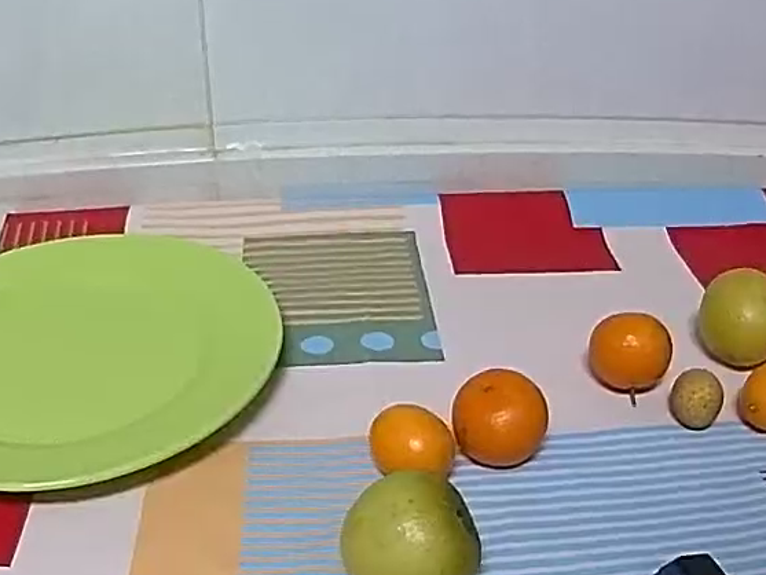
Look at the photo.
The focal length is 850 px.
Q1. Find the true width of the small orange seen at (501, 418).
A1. 4.0 centimeters

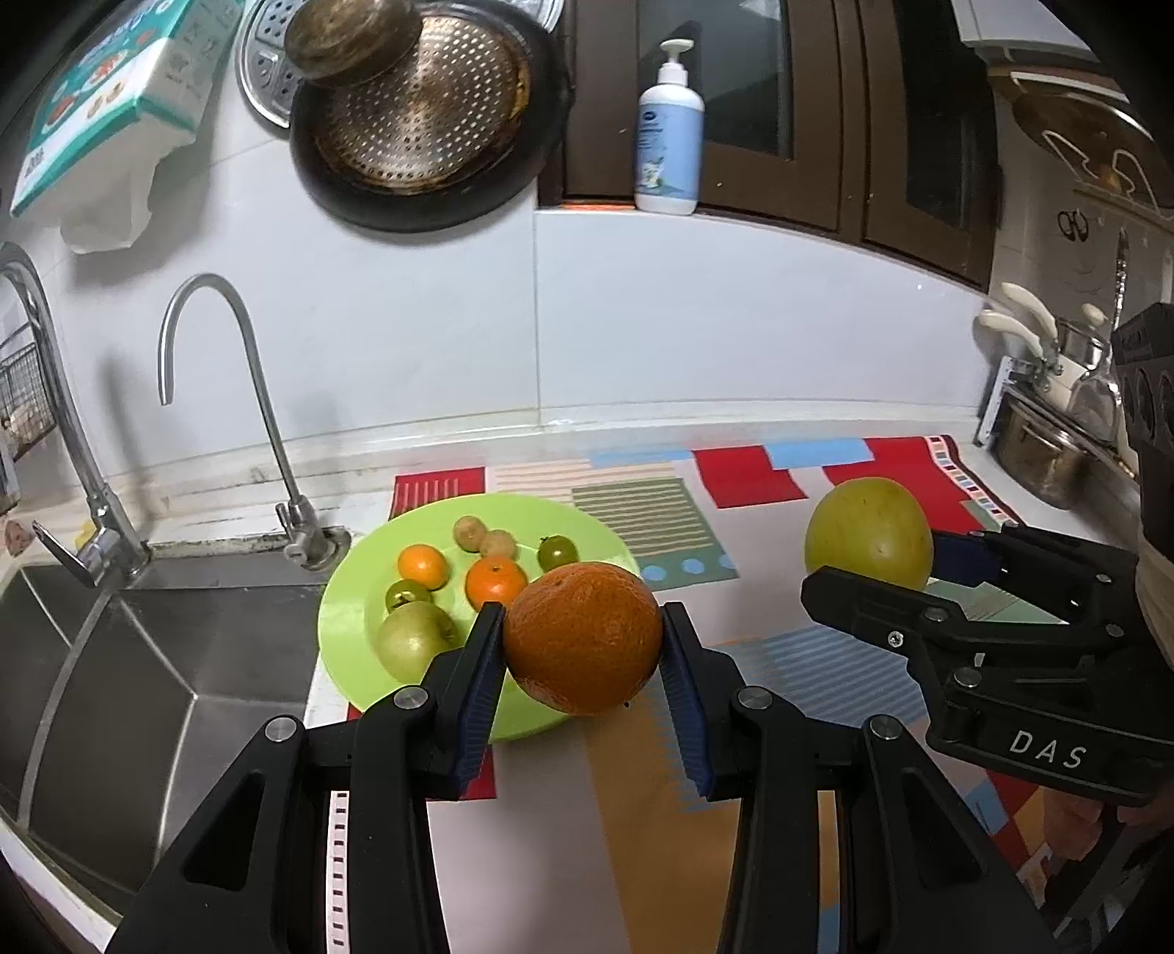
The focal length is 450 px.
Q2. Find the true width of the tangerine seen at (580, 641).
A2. 3.8 centimeters

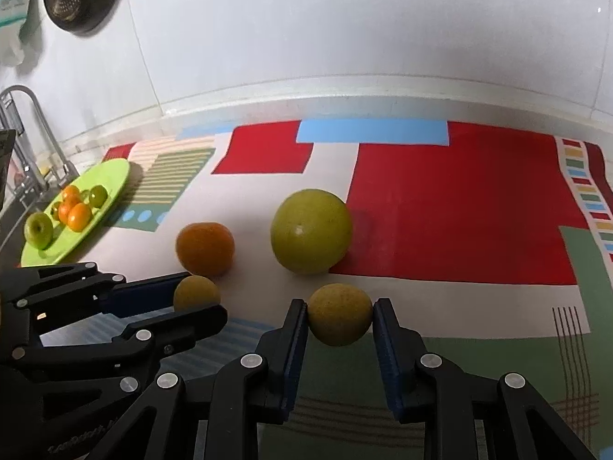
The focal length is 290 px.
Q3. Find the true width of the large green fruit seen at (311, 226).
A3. 4.7 centimeters

